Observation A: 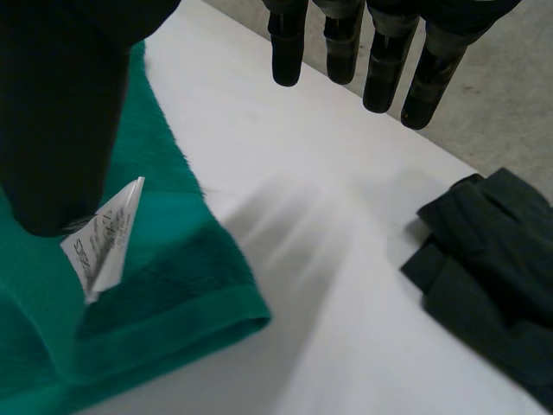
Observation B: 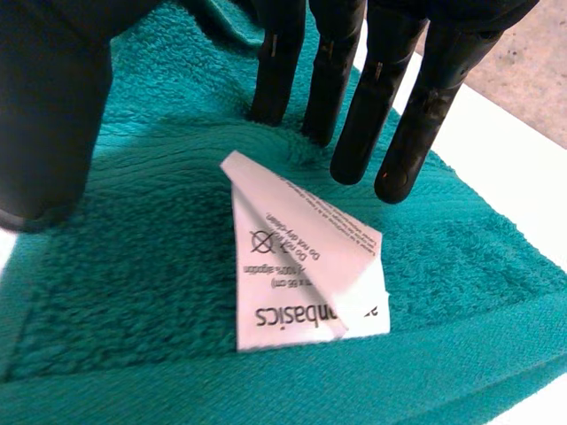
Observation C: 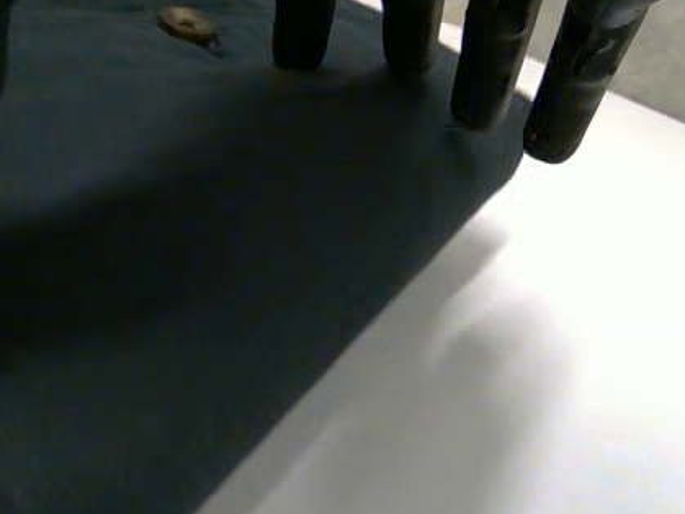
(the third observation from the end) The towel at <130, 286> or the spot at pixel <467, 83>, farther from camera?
spot at pixel <467, 83>

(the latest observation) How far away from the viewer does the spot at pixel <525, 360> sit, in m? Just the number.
0.207

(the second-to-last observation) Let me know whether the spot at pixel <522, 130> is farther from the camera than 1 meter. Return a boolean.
false

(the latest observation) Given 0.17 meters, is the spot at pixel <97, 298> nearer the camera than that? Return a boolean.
true

